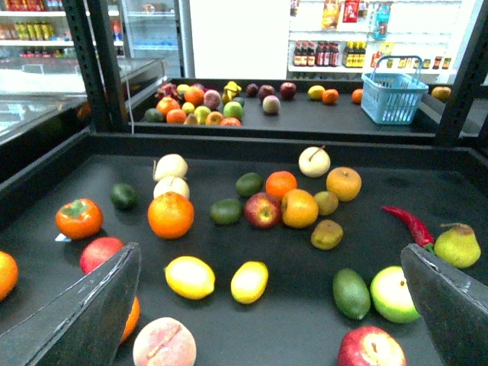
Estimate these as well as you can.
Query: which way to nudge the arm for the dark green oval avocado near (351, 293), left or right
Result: Hmm, right.
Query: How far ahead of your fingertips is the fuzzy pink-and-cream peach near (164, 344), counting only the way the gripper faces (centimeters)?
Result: 15.5cm forward.
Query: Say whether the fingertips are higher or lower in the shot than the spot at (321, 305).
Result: The fingertips are higher in the shot.
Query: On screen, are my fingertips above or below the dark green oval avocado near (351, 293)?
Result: In the picture, the fingertips are above the dark green oval avocado near (351, 293).
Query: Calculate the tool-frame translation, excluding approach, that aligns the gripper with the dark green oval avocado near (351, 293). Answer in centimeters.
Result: Shift 16.3cm right and 32.2cm down.
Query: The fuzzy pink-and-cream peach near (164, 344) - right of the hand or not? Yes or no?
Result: no
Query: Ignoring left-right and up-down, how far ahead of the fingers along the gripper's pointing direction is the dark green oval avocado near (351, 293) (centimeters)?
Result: Approx. 26.0cm.
